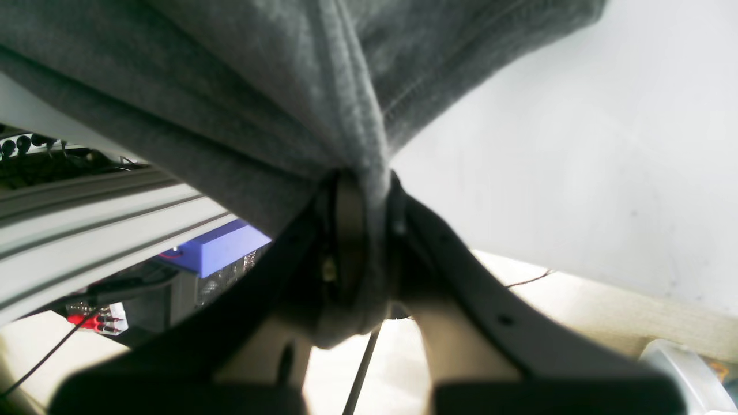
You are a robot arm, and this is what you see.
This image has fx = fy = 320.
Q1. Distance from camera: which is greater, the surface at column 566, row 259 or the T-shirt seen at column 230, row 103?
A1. Probably the surface at column 566, row 259.

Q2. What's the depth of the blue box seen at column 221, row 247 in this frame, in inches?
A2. I'd say 13.7 in.

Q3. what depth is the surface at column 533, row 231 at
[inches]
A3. Depth: 5.2 in.

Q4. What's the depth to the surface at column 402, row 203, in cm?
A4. Its depth is about 9.6 cm.

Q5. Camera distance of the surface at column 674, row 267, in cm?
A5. Estimated at 12.4 cm.

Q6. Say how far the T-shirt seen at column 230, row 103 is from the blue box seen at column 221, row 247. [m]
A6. About 0.274 m apart.

